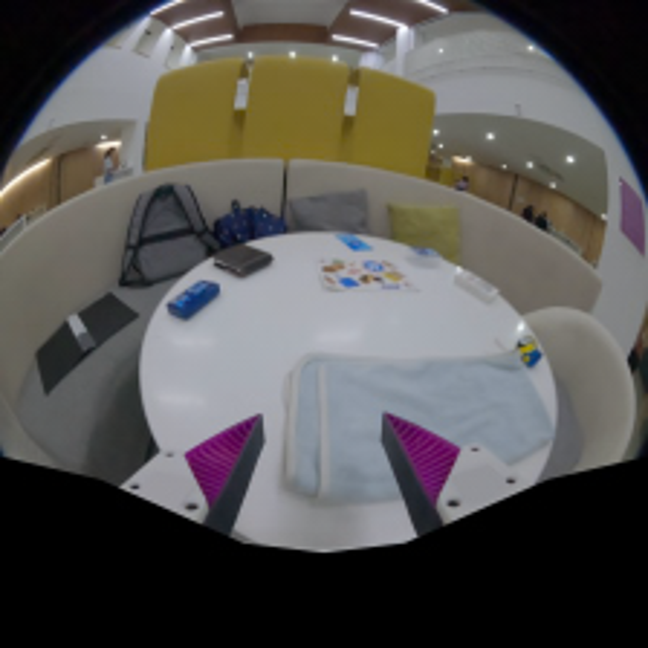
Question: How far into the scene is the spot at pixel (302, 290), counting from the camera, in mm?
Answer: 480mm

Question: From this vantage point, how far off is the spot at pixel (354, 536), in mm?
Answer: 163mm

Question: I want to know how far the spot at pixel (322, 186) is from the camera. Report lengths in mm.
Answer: 1238mm

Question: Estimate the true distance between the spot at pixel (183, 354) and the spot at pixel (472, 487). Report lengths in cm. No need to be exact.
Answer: 36cm

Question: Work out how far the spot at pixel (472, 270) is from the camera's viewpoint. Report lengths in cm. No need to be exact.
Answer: 124cm

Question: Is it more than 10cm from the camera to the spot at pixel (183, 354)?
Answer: Yes

